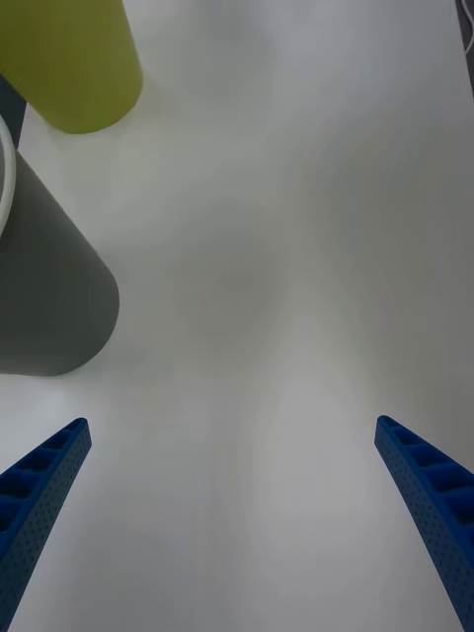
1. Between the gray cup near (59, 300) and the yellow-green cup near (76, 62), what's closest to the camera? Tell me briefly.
Looks like the gray cup.
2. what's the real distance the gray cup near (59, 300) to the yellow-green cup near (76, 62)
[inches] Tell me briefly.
~11.8 inches
